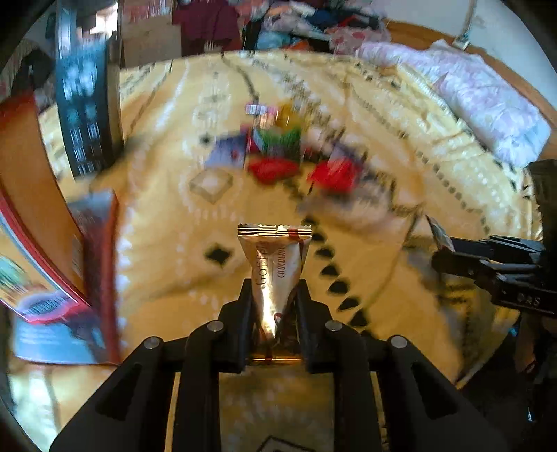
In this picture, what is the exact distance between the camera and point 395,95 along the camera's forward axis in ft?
1.75

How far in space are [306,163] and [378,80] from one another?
65.6 centimetres

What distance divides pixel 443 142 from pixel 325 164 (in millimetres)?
465

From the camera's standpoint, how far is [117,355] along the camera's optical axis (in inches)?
3.94

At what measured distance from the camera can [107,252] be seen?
5.68 inches

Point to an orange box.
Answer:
[38, 194]

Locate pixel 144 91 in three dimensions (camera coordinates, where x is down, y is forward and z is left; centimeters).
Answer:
(-37.6, 39.9, 35.8)

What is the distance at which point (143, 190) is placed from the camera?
7.74 inches

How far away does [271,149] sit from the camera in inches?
9.66

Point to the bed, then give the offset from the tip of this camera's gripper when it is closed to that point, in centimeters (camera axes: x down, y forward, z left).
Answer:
[434, 146], offset (-24.3, 25.6, -38.4)

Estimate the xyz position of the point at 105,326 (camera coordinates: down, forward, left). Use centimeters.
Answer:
(6.9, 10.6, 12.5)

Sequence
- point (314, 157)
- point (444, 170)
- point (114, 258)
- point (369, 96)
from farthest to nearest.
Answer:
point (369, 96) > point (444, 170) > point (314, 157) > point (114, 258)

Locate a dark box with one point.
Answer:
[83, 115]

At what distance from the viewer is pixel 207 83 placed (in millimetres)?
437

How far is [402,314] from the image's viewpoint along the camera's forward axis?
0.15 m

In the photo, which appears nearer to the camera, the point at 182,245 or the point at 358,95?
the point at 182,245

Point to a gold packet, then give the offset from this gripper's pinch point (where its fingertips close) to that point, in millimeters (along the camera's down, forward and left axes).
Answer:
[274, 267], offset (-17, -24, 1)

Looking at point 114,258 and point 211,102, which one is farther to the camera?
point 211,102

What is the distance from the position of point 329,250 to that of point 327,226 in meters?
0.03

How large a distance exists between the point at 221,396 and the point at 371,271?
0.513 feet

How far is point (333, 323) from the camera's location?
0.08m
